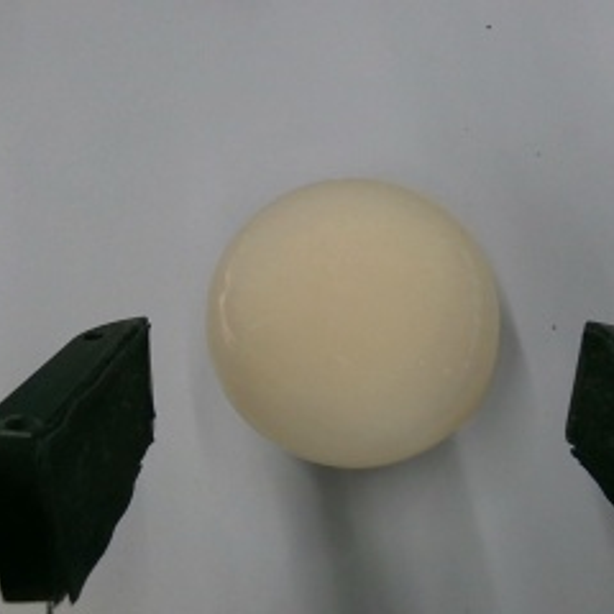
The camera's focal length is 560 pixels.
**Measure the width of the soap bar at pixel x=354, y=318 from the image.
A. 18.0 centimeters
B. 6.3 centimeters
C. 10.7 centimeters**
B. 6.3 centimeters

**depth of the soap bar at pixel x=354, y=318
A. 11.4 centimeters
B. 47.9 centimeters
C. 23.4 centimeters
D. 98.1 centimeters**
A. 11.4 centimeters

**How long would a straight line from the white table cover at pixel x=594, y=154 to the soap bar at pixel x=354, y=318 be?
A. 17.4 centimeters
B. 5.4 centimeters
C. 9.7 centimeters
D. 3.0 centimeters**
C. 9.7 centimeters

